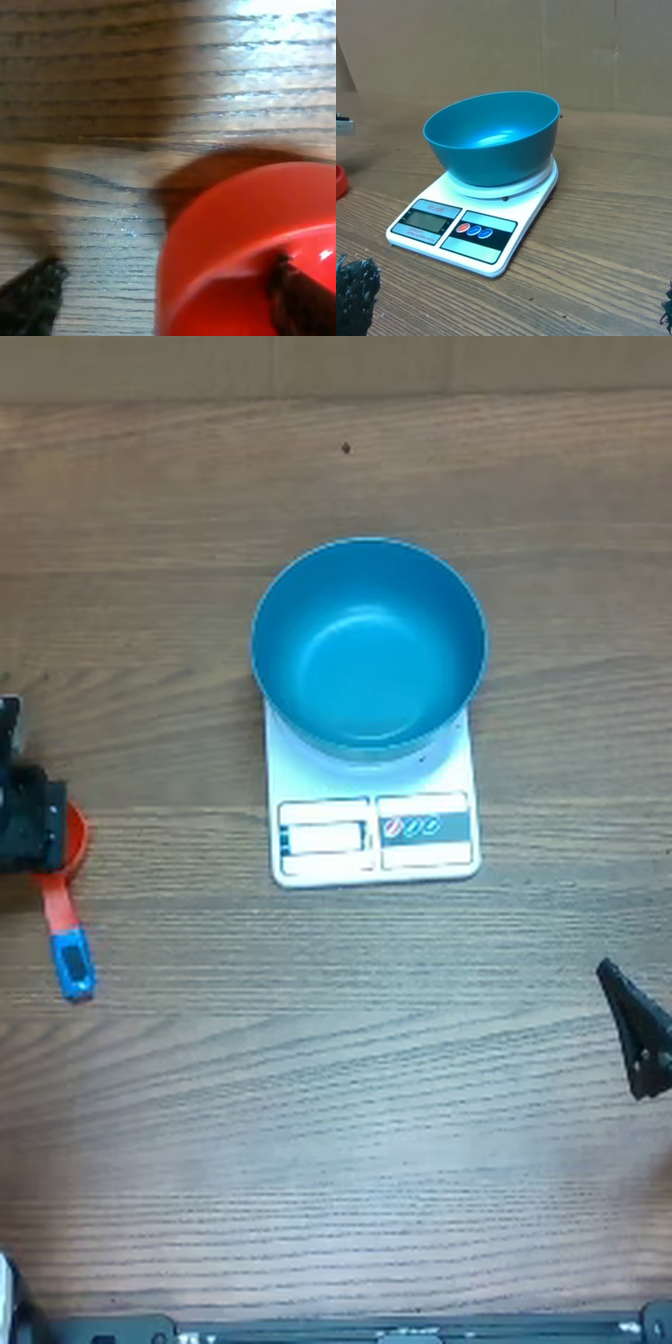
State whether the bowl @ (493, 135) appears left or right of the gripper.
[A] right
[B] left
B
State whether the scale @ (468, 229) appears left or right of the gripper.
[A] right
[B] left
B
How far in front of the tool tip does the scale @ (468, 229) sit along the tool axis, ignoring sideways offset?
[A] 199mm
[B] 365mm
A
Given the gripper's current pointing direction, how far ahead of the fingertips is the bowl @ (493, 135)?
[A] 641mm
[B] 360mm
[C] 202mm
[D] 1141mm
B
